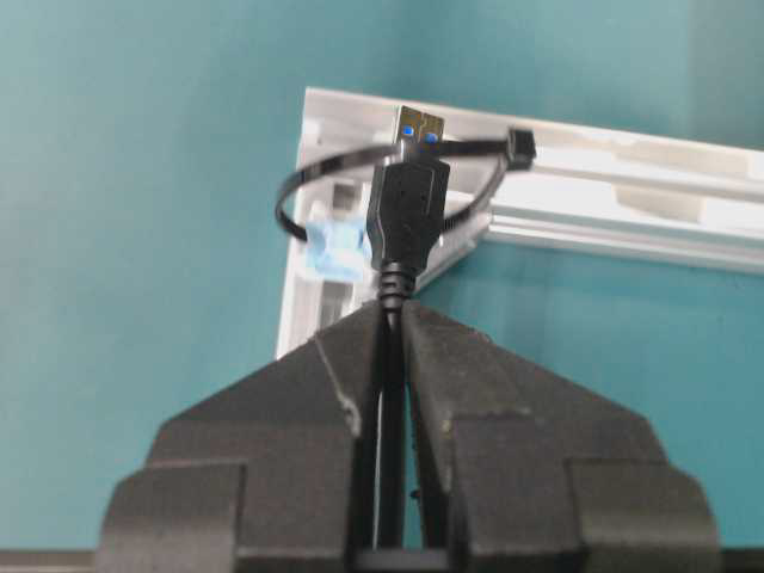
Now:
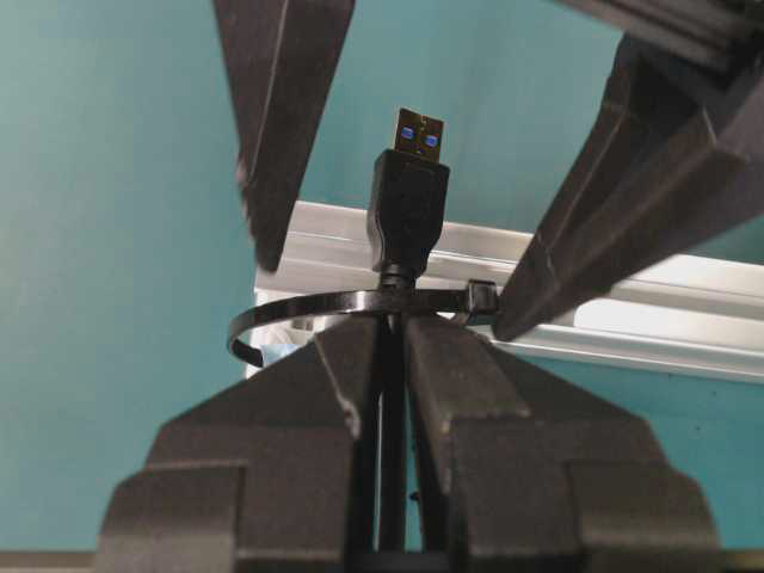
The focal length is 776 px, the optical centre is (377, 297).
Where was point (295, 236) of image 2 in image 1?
[324, 125]
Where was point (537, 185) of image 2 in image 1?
[560, 86]
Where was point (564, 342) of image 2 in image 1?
[587, 228]
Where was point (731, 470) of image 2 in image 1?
[751, 360]
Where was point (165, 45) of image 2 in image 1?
out of view
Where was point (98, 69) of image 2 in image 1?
out of view
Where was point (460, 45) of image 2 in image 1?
out of view
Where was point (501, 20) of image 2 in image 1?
out of view
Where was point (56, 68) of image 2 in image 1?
out of view
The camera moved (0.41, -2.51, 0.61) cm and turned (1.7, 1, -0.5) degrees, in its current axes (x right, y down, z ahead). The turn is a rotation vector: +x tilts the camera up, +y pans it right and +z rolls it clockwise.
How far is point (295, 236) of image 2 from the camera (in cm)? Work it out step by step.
Same point in image 1: (324, 125)
Lens distortion: small
Without the rotation = (324, 125) rotated by (-1.7, -1, 0.5) degrees = (312, 148)
Shift in y = 148 - 236 = -88 px
Pixels from centre = 148 - 297 = -149 px
Depth = (focal length * move down - pixels from centre * move ahead) / shift = (776 * (-2.51) - (-149) * 0.61) / (-88) = (-1947.76 - (-90.89)) / (-88) = -1856.87 / (-88) = 21.1 cm
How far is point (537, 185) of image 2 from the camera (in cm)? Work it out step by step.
Same point in image 1: (560, 86)
Lens distortion: small
Without the rotation = (560, 86) rotated by (-1.7, -1, 0.5) degrees = (546, 113)
Shift in y = 113 - 185 = -72 px
Pixels from centre = 113 - 297 = -184 px
Depth = (focal length * move down - pixels from centre * move ahead) / shift = (776 * (-2.51) - (-184) * 0.61) / (-72) = (-1947.76 - (-112.24)) / (-72) = -1835.52 / (-72) = 25.5 cm
